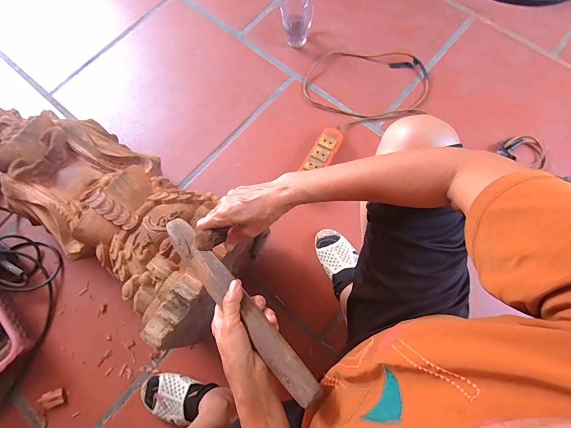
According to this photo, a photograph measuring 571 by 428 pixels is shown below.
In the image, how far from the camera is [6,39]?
103.4 cm

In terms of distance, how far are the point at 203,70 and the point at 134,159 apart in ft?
1.299

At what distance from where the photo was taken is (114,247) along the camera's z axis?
59.1 cm

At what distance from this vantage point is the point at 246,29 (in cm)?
100.2

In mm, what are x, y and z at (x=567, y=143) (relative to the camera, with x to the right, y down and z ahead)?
(739, -184, 794)

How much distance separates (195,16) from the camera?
3.339ft

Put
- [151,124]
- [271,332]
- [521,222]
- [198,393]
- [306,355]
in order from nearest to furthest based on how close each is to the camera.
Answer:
1. [521,222]
2. [271,332]
3. [198,393]
4. [306,355]
5. [151,124]

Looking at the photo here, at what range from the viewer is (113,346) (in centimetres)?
71.3

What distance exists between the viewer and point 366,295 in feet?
1.546

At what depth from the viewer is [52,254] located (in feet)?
2.574

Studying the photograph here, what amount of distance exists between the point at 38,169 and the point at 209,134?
39.0 centimetres

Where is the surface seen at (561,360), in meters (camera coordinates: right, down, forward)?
(0.160, 0.085, 0.175)

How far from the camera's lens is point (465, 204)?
0.307m

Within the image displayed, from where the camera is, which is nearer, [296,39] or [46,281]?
[46,281]

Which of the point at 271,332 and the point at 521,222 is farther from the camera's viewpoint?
the point at 271,332

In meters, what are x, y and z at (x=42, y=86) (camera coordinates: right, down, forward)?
(-0.734, -0.386, 0.963)

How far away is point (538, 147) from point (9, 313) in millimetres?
1349

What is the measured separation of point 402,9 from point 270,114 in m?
0.581

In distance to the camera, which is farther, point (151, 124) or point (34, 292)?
point (151, 124)

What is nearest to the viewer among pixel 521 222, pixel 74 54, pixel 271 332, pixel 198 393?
pixel 521 222

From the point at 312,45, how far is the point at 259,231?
77.0 cm

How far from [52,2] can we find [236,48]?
0.700 meters

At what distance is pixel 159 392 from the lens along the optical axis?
2.111 ft
